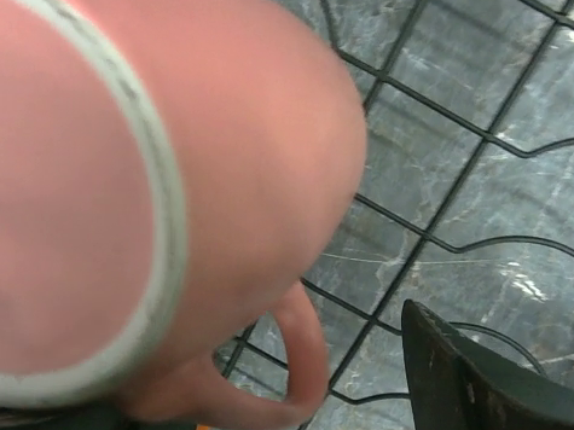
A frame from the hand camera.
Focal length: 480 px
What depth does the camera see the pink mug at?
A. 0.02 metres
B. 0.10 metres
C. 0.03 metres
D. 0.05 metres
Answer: D
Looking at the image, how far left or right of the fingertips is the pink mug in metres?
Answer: left 0.02 metres
